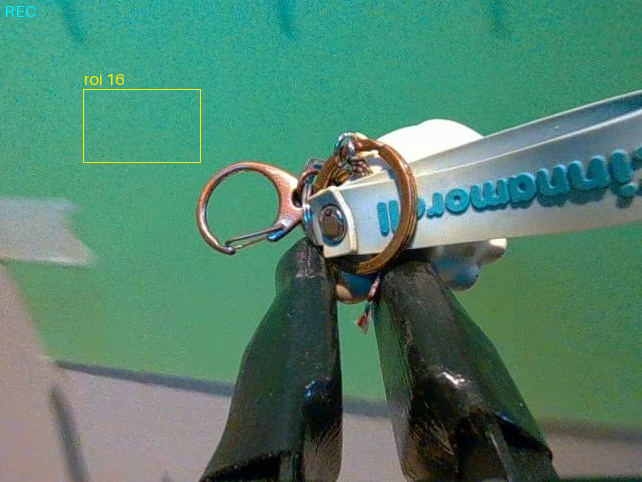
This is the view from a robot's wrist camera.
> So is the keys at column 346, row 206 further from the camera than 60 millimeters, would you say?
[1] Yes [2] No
1
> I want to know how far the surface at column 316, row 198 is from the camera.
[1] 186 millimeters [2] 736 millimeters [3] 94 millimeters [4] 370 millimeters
3
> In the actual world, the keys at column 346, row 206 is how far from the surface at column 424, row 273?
22 millimeters.
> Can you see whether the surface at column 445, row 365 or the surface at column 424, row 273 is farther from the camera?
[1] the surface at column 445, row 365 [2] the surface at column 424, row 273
2
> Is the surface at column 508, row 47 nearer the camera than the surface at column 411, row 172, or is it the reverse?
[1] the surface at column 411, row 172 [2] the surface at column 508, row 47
1
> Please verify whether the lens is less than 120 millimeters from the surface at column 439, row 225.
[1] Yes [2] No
1
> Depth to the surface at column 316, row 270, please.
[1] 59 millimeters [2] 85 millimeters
2
